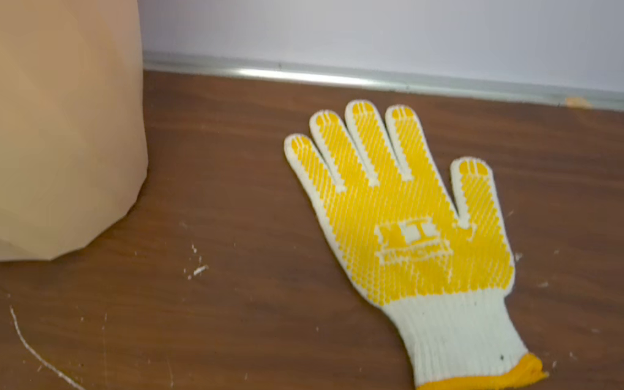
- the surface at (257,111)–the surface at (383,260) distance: 164 mm.
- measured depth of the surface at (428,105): 400 mm.
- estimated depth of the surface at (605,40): 416 mm.
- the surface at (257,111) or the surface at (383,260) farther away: The surface at (257,111).
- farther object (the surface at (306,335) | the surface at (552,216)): The surface at (552,216).
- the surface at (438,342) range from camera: 261 mm.
